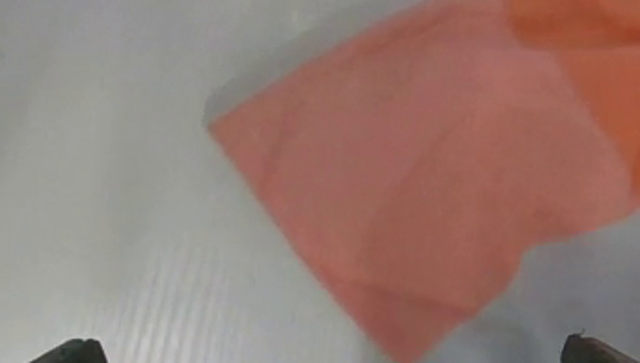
Of the two, the point at column 607, row 108 and the point at column 125, row 322, the farther is the point at column 125, row 322.
The point at column 454, row 282 is at a depth of 9.8 inches.
In camera coordinates, the point at column 287, row 155 has a depth of 10.2 inches.
From where the picture was taken, the point at column 317, row 291 is about 10.3 inches away.
The range from the camera to the point at column 274, row 300 is 10.3 inches.
